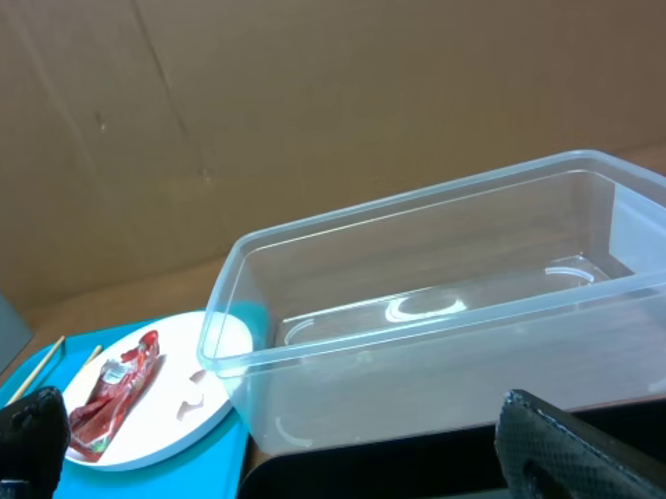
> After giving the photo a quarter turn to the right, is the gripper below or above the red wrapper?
Below.
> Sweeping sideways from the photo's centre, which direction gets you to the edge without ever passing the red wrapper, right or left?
Right.
